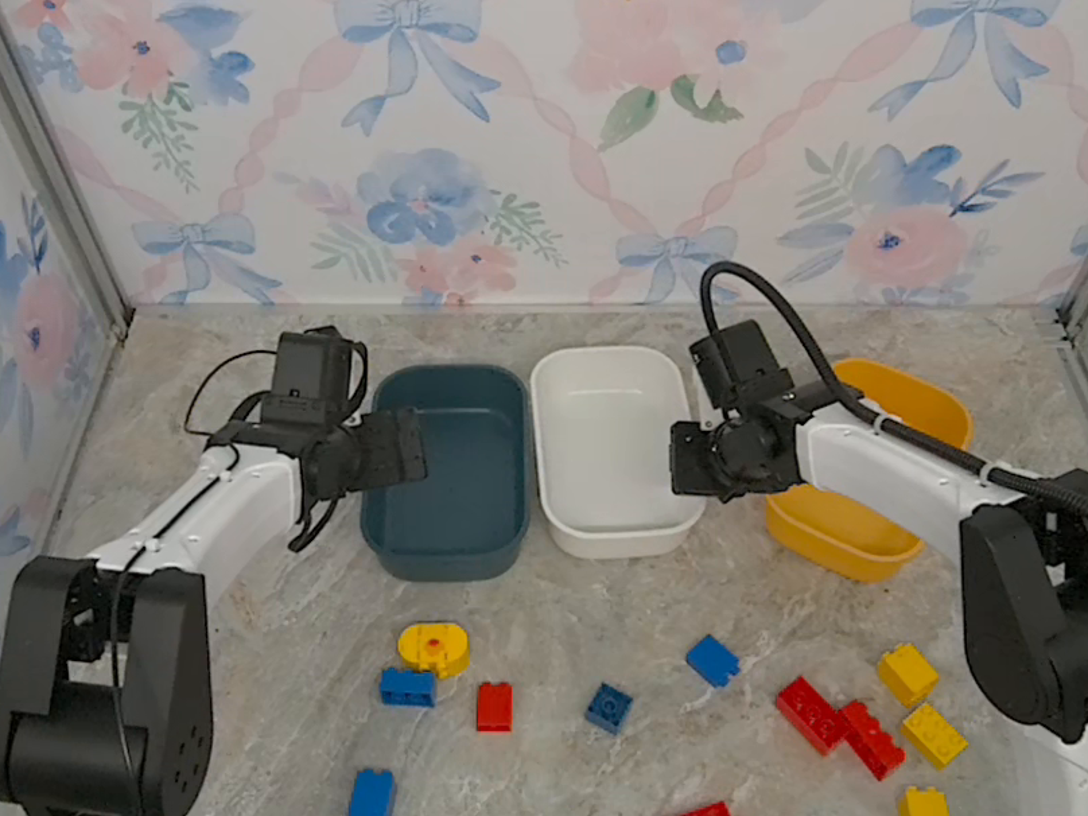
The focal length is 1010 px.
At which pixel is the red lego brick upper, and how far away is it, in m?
(797, 703), 0.902 m
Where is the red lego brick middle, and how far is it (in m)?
(862, 734), 0.870 m
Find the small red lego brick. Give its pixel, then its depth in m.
(494, 710), 0.912 m
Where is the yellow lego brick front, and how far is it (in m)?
(927, 813), 0.834 m
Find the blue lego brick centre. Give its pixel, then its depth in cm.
(715, 663), 94.4 cm
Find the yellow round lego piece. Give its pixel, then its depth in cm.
(443, 649), 92.1 cm
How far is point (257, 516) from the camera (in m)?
0.627
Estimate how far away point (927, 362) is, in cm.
119.1
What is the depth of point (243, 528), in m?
0.603
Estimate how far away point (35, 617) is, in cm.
49.7
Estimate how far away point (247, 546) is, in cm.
61.2
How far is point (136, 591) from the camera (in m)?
0.496
